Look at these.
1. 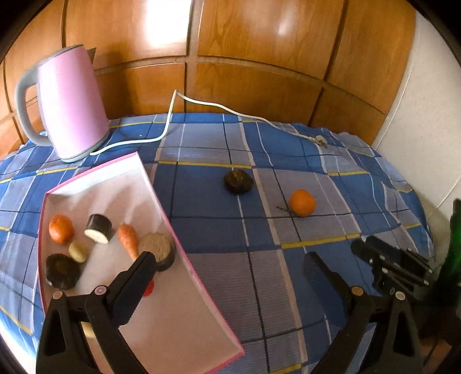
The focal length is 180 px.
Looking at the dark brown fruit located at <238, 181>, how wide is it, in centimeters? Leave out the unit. 4.2
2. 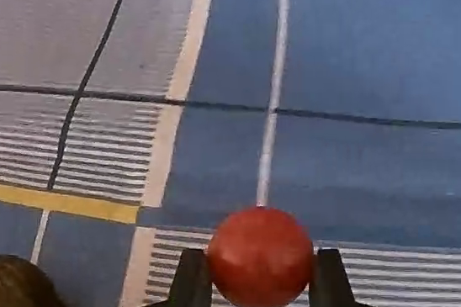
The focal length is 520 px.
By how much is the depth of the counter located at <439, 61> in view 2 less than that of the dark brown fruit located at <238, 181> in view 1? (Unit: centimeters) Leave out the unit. 6.8
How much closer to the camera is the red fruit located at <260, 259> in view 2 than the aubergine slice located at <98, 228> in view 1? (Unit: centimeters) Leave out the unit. 5.5
